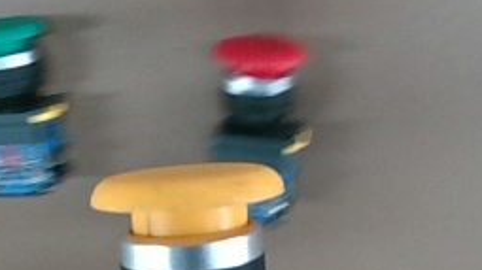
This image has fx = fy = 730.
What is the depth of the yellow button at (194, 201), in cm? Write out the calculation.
True size ~ 3.7 cm
Opposite edges: (91, 201), (267, 201)
Apparent size = 267 - 91 = 176 px
Distance from the camera = focal length * true size / apparent size = 730 * 3.7 / 176 = 15.3 cm
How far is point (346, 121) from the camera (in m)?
0.332
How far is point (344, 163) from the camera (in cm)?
33.7
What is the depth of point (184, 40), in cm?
33.2
